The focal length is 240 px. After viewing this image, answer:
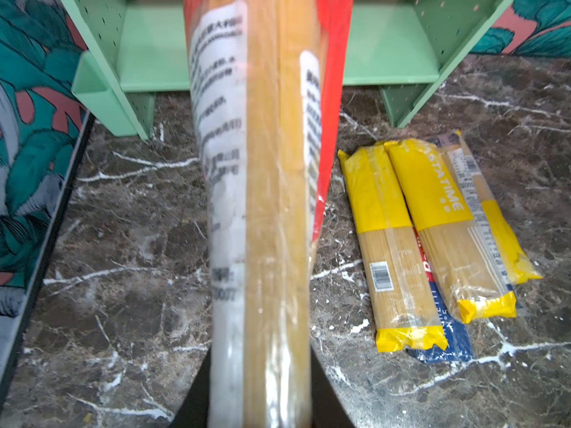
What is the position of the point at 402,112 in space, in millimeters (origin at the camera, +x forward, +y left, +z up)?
(489, -222, 184)

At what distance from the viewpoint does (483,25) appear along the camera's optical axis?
0.329 m

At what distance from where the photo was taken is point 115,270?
34.4 cm

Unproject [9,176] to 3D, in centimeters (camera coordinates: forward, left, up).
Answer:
(31.3, 41.2, 5.2)

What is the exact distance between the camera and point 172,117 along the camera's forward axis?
0.451 m

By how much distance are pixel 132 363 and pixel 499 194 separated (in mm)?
663

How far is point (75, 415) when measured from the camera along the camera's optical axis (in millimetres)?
282

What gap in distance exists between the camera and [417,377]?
360 mm

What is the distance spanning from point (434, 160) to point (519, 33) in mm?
513

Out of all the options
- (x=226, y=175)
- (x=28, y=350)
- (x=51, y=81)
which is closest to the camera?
(x=226, y=175)

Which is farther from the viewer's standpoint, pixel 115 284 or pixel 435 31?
pixel 435 31

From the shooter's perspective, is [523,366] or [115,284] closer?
[115,284]

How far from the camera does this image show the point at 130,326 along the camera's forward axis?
32.4 centimetres

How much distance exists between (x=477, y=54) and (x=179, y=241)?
2.635 feet

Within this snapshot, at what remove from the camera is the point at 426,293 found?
0.354 metres

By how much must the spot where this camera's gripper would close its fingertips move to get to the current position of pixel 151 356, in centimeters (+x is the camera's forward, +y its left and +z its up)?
(22.2, 17.3, -13.5)

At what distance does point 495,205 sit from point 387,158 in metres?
0.187

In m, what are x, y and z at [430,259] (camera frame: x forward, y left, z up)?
(0.375, -0.207, -0.061)

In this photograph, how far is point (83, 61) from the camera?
34.3cm

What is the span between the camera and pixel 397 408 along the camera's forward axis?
1.126 ft

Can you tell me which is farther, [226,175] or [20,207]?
[20,207]

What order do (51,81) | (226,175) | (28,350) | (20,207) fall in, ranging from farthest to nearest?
1. (51,81)
2. (20,207)
3. (28,350)
4. (226,175)

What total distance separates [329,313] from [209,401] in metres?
0.333

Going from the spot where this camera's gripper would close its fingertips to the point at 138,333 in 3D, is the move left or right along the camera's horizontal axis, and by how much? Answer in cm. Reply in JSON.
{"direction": "left", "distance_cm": 19.7}

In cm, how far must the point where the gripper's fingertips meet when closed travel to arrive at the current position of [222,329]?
4.7

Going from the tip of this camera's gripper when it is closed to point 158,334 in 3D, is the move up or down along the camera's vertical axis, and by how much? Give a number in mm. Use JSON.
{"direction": "down", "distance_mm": 110}

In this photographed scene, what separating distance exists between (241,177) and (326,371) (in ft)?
1.167
